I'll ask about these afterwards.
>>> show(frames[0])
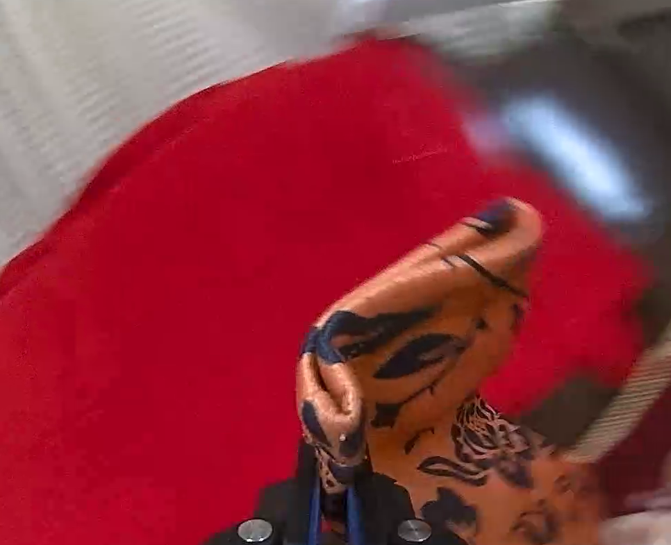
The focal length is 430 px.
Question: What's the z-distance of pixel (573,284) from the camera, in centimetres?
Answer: 37.3 centimeters

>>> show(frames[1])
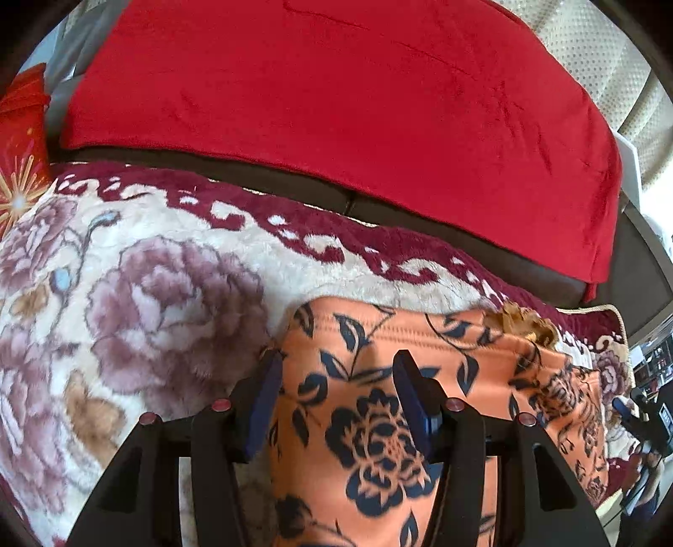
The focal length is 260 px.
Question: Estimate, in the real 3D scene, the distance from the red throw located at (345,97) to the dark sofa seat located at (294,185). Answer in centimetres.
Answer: 12.9 centimeters

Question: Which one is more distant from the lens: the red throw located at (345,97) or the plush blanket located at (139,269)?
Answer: the red throw

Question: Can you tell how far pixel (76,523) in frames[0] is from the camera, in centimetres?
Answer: 44.0 centimeters

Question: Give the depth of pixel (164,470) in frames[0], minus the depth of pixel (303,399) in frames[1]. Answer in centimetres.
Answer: 31.2 centimeters

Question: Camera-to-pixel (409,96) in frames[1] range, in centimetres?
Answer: 25.8 centimeters

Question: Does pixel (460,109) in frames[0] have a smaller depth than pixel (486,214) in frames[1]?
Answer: no

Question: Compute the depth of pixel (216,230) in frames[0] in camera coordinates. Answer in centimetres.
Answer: 46.6 centimeters

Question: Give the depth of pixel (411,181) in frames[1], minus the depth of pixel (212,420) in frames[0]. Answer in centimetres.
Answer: -13.3 centimeters

